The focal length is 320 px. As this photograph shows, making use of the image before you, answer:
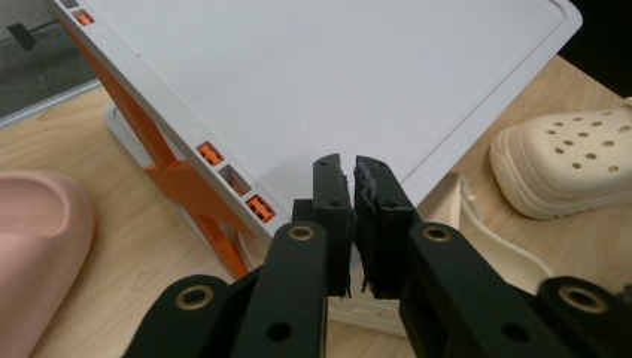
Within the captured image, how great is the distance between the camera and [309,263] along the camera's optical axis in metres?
0.064

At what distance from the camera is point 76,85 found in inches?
42.16

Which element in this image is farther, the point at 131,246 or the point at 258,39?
the point at 131,246

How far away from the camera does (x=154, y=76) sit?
121mm

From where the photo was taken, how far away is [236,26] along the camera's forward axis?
145 mm

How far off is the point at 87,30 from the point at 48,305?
7.26 inches

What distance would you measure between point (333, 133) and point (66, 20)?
4.73 inches

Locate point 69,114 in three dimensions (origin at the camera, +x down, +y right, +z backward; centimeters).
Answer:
(-6.1, -23.1, -29.9)

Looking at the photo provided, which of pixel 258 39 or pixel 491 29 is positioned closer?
pixel 258 39

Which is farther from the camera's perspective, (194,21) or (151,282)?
(151,282)

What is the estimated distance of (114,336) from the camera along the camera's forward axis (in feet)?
0.734

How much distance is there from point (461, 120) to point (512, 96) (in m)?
0.034

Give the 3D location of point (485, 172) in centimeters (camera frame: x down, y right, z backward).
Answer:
(-0.8, 18.4, -35.1)

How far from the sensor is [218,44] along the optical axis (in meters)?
0.138

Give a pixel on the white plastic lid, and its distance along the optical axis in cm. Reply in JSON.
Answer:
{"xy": [336, 67], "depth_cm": 14.4}

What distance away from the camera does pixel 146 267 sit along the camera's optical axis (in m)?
0.248

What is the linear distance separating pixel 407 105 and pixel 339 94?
0.100ft

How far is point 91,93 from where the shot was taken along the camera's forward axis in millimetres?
315
